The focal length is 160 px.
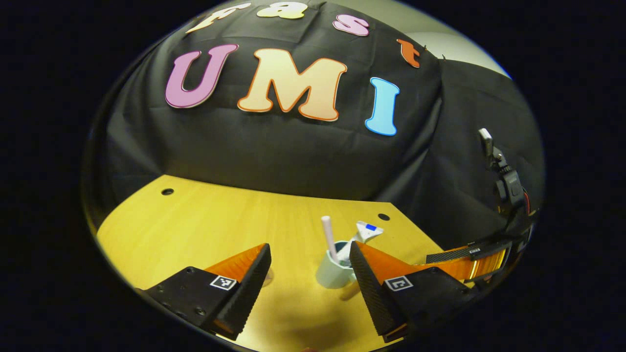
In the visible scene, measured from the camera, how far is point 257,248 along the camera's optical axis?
0.408ft

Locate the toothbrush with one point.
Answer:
[328, 236]

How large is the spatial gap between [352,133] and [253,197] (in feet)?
1.471

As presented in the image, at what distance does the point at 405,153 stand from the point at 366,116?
0.972 feet

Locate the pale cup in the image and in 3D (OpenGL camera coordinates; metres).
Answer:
(334, 273), at (0.035, -0.172, -0.206)

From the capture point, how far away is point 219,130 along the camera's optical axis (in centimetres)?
43.5

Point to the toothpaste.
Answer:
(364, 231)

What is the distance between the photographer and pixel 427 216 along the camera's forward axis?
628 mm

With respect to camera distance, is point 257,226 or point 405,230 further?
point 405,230

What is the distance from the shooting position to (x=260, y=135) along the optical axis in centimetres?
48.5

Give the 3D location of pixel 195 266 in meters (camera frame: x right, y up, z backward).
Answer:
(-0.223, -0.192, -0.188)

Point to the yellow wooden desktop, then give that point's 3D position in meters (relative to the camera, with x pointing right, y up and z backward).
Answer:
(210, 225), at (-0.259, -0.135, -0.320)

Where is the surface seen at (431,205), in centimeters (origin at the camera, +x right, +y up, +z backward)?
(61.2, -15.5, -62.2)

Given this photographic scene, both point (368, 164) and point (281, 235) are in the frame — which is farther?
point (368, 164)

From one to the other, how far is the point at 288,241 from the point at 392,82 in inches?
30.58

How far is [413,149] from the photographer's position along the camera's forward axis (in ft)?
2.093

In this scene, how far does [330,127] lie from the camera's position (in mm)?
529

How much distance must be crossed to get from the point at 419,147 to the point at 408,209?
390mm

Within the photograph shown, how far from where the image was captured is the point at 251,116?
0.446m

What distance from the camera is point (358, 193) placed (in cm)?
68.5

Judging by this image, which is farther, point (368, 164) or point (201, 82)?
point (368, 164)
